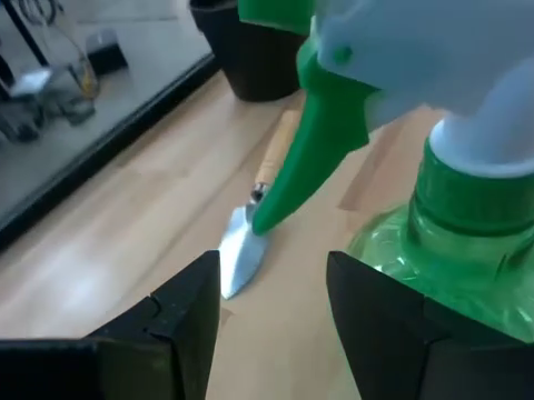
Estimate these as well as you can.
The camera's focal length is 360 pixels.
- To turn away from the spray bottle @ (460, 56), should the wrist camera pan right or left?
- Left
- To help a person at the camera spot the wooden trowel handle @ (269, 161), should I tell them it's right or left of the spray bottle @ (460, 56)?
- Left
